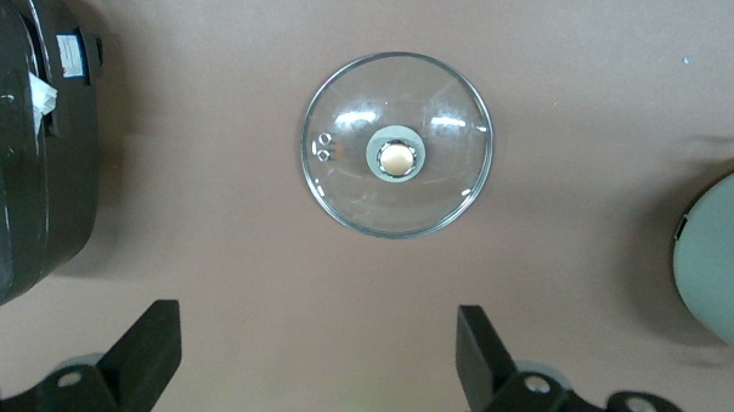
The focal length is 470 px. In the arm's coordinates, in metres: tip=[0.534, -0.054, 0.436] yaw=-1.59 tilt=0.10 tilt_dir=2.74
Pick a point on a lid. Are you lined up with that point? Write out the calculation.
Lid: at (397, 134)
Going straight down, the gripper lands at: (353, 138)
Error right in the picture ≈ 0.053 m
Error up in the picture ≈ 0.011 m
Picture right, in the arm's axes = (cos(yaw), sin(yaw)) = (cos(-1.59), sin(-1.59)) = (-0.019, -1.000)
Picture up, in the arm's axes = (-sin(yaw), cos(yaw)) = (1.000, -0.019)
Move = error right × picture right + error up × picture up = 0.053 × (-0.019, -1.000) + 0.011 × (1.000, -0.019) = (0.010, -0.053) m
Target = tip + move = (0.534, -0.054) + (0.010, -0.053) = (0.544, -0.107) m
Length of the move = √(0.010² + (-0.053)²) = 0.054 m
Lined up (within 0.02 m)? 0.054 ≥ 0.02, so no
